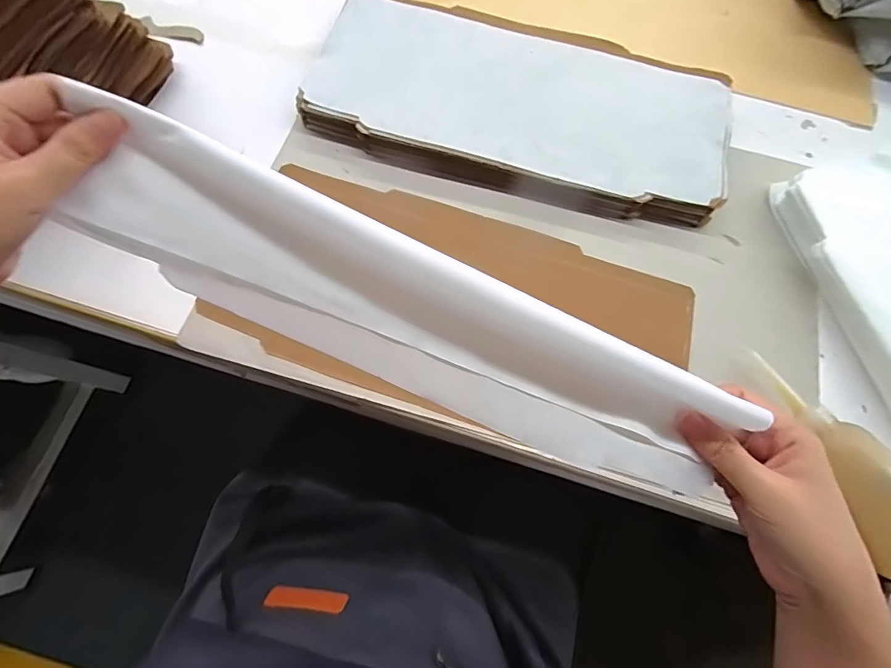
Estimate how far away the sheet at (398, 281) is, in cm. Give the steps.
Edges: (55, 83), (763, 430)
True size ≈ 47.5 cm
Size in the image = sqrt((763 - 55)^2 + (430 - 83)^2) = 788 px
Focal length ≈ 450 px
Distance = focal length * true size / size in the image = 450 * 47.5 / 788 = 27.1 cm
